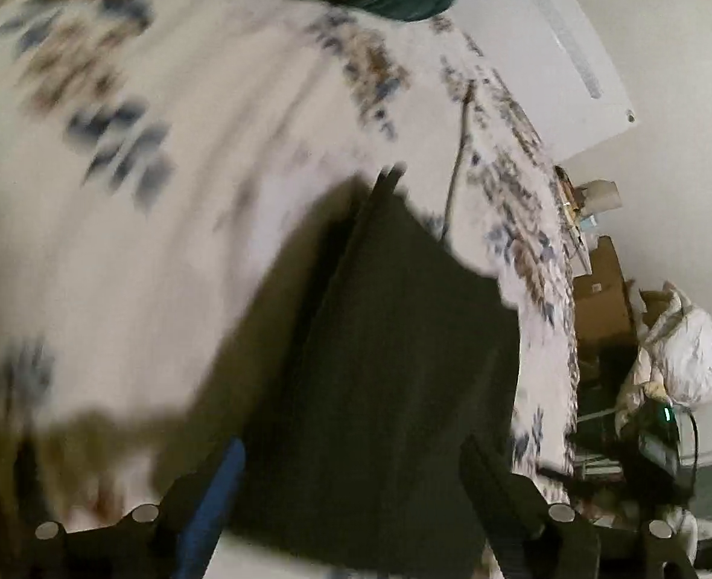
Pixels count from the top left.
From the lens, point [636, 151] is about 1239 mm away.
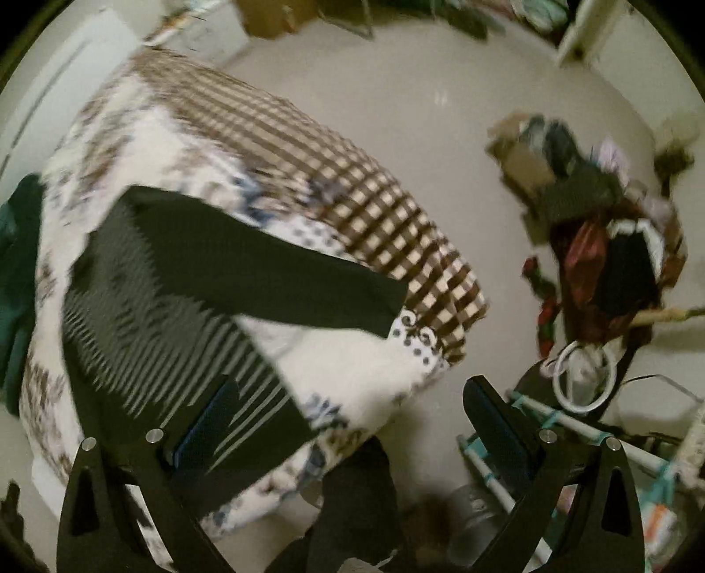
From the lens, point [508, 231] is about 770 mm away.
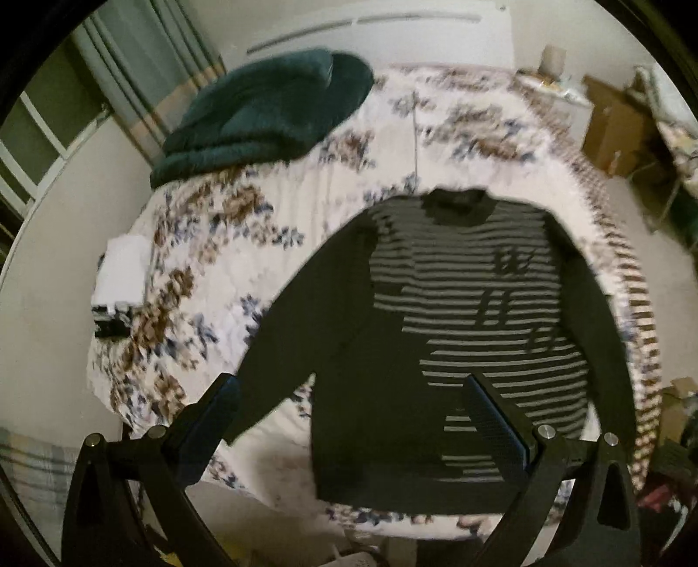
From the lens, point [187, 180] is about 836 mm away.
